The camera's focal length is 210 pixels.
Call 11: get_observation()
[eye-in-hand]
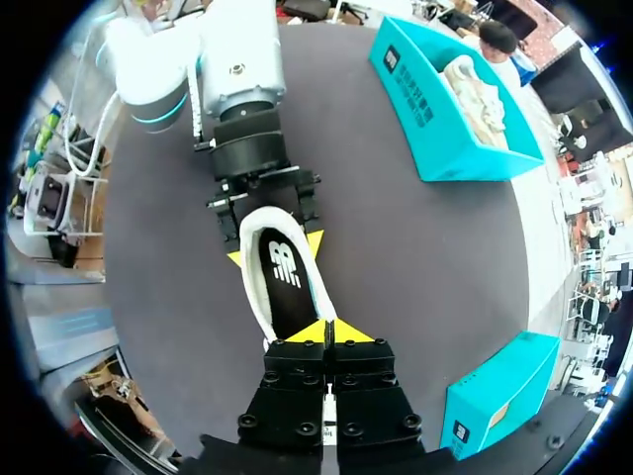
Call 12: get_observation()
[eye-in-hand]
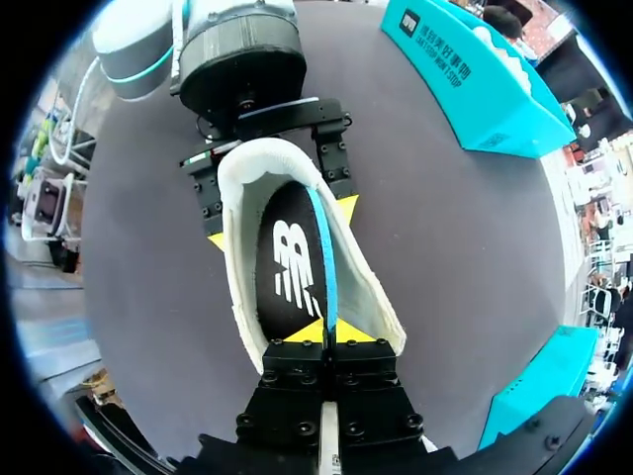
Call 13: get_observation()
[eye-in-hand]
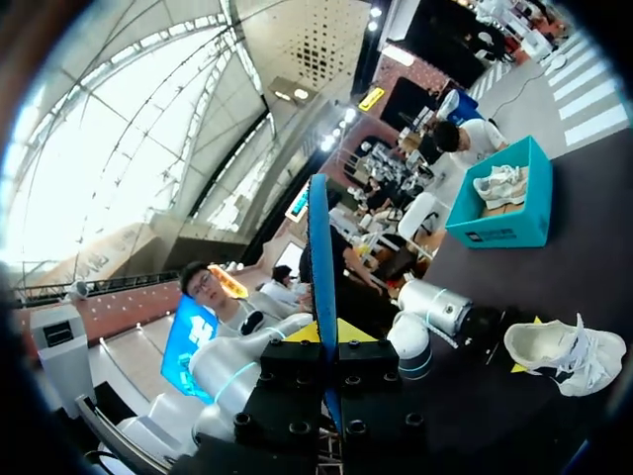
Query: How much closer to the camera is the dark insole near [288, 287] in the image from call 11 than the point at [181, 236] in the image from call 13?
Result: 4168 mm
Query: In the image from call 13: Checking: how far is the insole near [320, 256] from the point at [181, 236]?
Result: 5813 mm
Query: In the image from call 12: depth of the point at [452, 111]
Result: 220 mm
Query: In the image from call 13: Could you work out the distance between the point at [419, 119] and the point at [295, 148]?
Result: 3851 mm
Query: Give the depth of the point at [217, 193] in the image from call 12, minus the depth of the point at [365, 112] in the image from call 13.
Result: -5263 mm
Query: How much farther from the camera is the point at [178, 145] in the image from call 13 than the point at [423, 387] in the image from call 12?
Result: 3052 mm
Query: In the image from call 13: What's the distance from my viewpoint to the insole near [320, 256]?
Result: 87 mm
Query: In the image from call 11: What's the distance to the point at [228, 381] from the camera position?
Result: 250 mm
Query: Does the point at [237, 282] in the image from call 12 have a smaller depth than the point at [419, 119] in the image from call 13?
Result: yes
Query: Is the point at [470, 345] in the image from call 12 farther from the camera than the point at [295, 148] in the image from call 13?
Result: no
